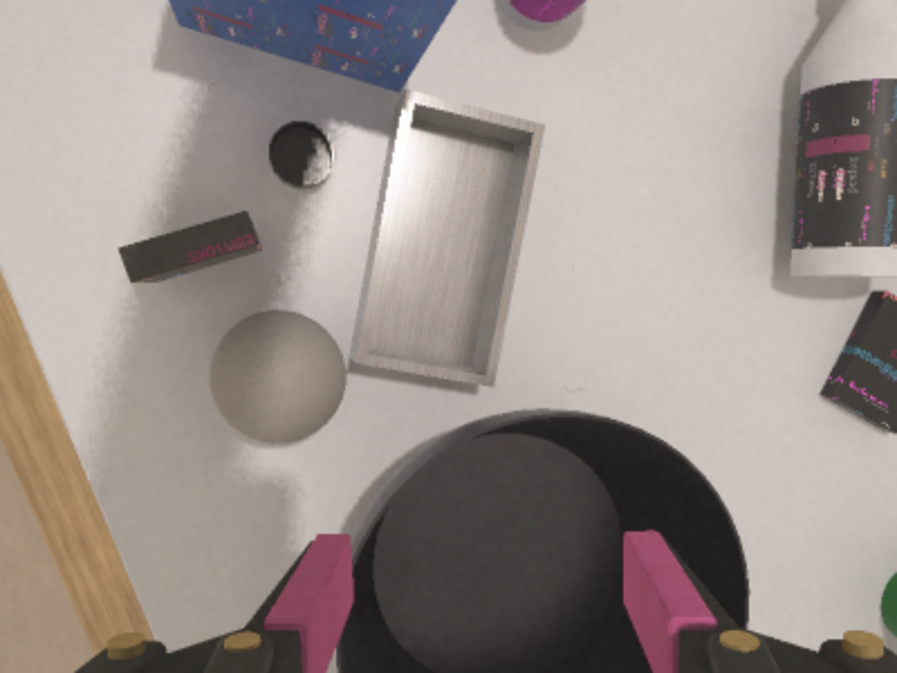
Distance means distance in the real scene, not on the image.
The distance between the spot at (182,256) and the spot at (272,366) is 6 cm.
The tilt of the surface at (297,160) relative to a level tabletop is 0°.
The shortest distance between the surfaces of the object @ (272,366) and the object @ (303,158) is 6 cm.
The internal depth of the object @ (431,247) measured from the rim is 3 cm.
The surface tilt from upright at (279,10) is 0°.
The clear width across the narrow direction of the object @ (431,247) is 6 cm.
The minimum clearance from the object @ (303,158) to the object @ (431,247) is 3 cm.
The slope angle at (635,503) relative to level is 66°.
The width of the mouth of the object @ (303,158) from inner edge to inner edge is 3 cm.
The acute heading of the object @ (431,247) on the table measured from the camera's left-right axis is 79°.
